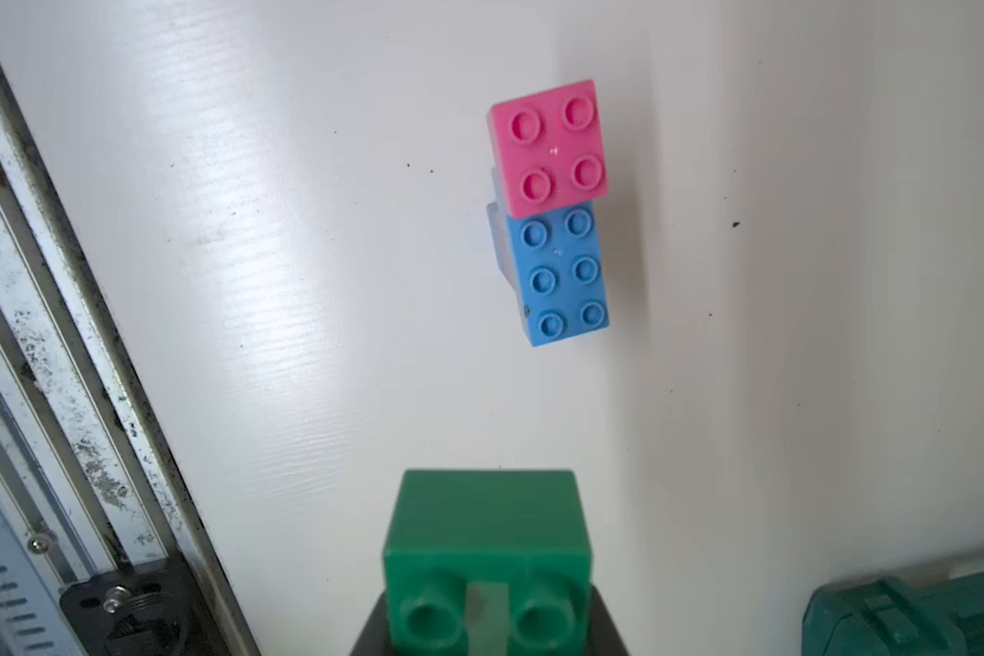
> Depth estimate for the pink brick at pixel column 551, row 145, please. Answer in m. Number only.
0.158
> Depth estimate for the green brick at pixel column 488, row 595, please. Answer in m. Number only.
0.075
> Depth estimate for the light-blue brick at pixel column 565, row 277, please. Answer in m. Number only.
0.179
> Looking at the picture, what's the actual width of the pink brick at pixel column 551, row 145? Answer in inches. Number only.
1.4
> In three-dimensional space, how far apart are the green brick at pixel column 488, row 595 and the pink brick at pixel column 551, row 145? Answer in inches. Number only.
5.2
